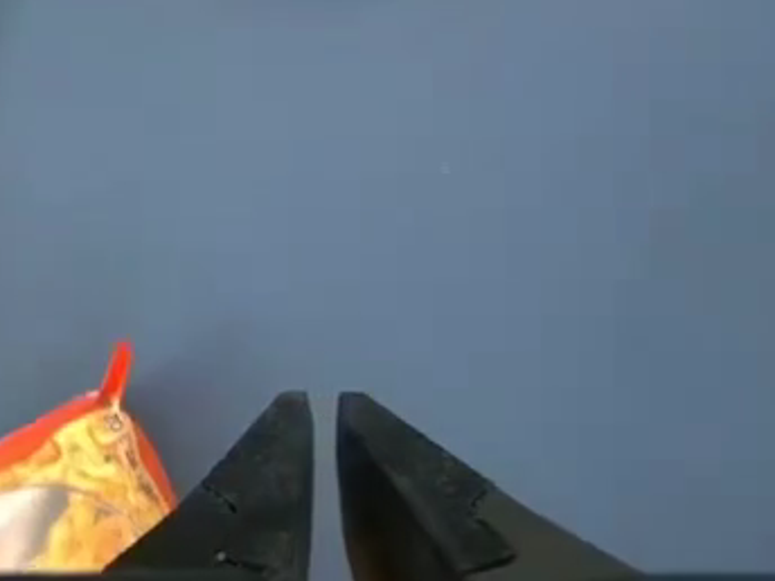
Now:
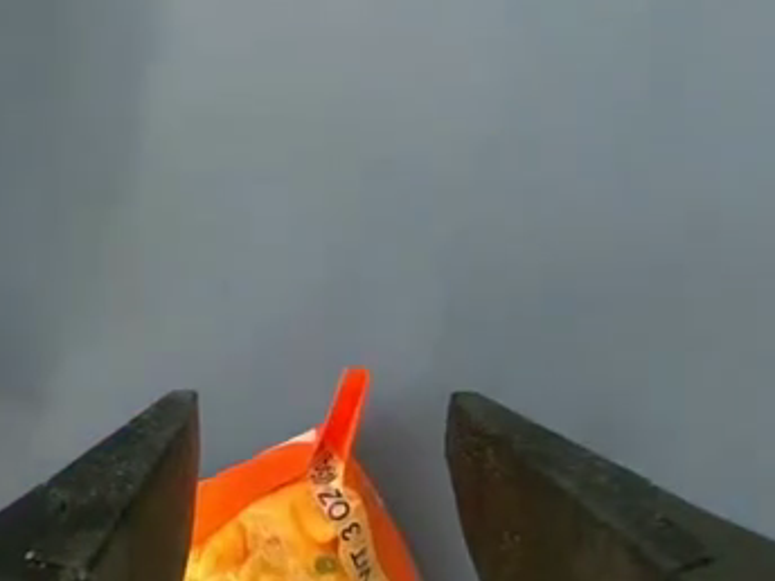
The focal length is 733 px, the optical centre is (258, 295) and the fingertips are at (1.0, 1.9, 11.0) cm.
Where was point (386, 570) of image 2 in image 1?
[145, 463]
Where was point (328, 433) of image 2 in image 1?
[107, 384]
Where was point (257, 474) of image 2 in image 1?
[63, 413]
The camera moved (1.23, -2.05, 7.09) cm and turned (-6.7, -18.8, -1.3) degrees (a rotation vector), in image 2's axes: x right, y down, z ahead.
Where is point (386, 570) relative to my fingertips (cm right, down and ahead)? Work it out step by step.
Match in image 1: (145, 463)
Lens distortion: small
With the camera's turn undone = (145, 463) rotated by (6.7, 18.8, 1.3) degrees = (385, 375)
Shift in y = 375 - 570 = -195 px
Pixels from centre = 375 - 295 = 80 px
Depth = (focal length * move down - pixels from centre * move ahead) / shift = (733 * (-2.05) - 80 * 7.09) / (-195) = (-1502.65 - 567.2) / (-195) = -2069.85 / (-195) = 10.6 cm
Right of the camera = (x - centre x) * depth / focal length = (386 - 258) * 10.6 / 733 = 1.9 cm
Down from the camera = (y - centre y) * depth / focal length = (570 - 295) * 10.6 / 733 = 4.0 cm
Offset = (right, down, depth) - fingertips = (1.9, 4.0, 10.6) - (1.0, 1.9, 11.0) = (0.9, 2.1, -0.4) cm
Between the fingers? no
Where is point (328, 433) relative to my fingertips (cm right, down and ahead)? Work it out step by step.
Match in image 1: (107, 384)
Lens distortion: small
With the camera's turn undone = (107, 384) rotated by (6.7, 18.8, 1.3) degrees = (350, 296)
Shift in y = 296 - 433 = -137 px
Pixels from centre = 296 - 295 = 1 px
Depth = (focal length * move down - pixels from centre * move ahead) / shift = (733 * (-2.05) - 1 * 7.09) / (-137) = (-1502.65 - 7.09) / (-137) = -1509.74 / (-137) = 11.0 cm
Right of the camera = (x - centre x) * depth / focal length = (328 - 258) * 11.0 / 733 = 1.1 cm
Down from the camera = (y - centre y) * depth / focal length = (433 - 295) * 11.0 / 733 = 2.1 cm
Offset = (right, down, depth) - fingertips = (1.1, 2.1, 11.0) - (1.0, 1.9, 11.0) = (0.1, 0.2, 0.0) cm
Between the fingers? yes
